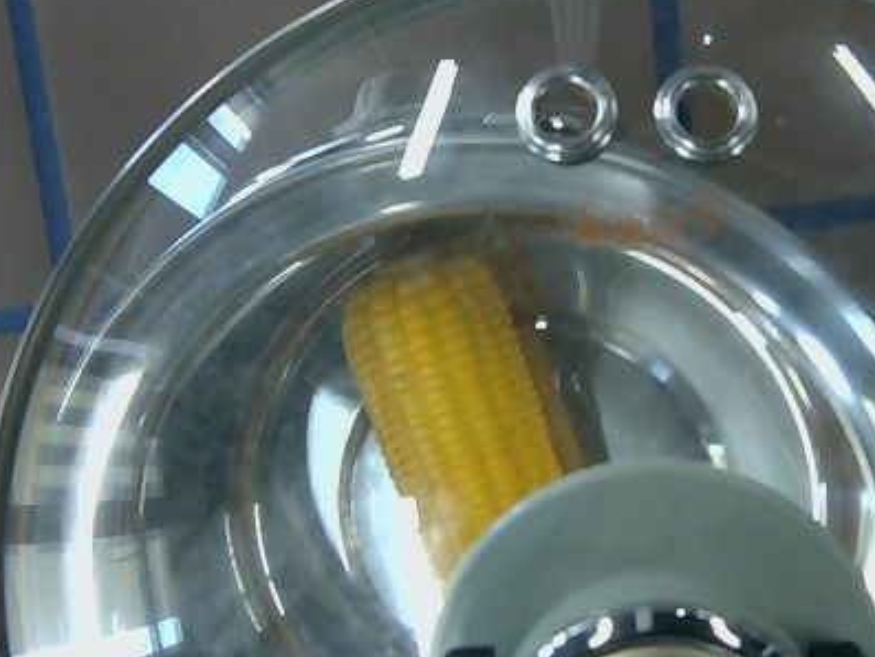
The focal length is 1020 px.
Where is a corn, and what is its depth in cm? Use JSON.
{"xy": [448, 380], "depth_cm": 27.3}
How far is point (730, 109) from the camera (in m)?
0.239
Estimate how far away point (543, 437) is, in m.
0.284
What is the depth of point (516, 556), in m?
0.154
